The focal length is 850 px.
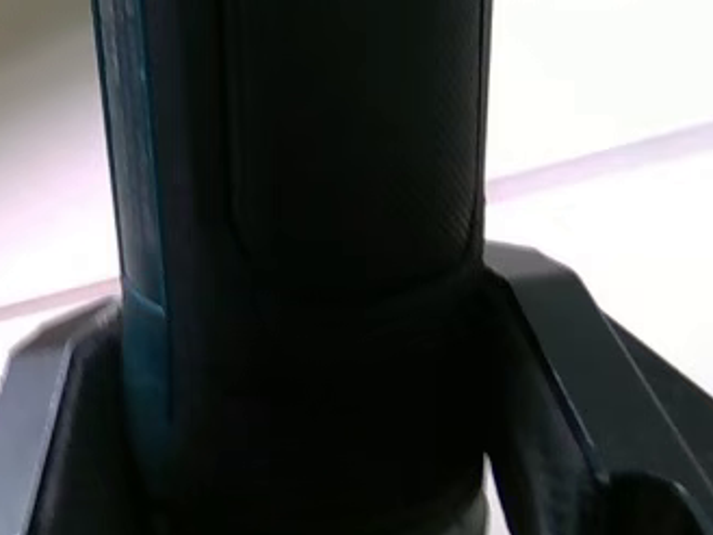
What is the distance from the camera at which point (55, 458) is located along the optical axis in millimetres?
62

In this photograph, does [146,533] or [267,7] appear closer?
[267,7]

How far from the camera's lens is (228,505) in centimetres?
7.6

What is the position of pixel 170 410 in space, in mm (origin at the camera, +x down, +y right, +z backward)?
(13, -16, -73)

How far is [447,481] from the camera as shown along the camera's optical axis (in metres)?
0.081

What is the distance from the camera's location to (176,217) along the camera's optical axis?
67 millimetres

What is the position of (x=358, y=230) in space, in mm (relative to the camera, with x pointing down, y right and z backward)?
(-3, 0, -68)

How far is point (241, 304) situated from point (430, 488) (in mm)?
26

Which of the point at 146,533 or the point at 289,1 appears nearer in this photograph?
the point at 289,1

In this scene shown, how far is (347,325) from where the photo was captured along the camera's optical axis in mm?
71

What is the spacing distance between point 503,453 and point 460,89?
33 mm

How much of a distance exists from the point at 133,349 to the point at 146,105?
0.023 meters

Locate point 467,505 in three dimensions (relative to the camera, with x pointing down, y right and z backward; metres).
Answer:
(0.023, 0.010, -0.084)

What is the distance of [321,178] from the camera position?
66 mm

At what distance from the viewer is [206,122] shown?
63 mm

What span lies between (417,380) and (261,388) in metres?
0.014

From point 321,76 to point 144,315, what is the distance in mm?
26

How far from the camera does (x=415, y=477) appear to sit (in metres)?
0.078

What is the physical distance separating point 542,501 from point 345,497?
0.055 ft

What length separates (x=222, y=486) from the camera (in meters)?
0.075
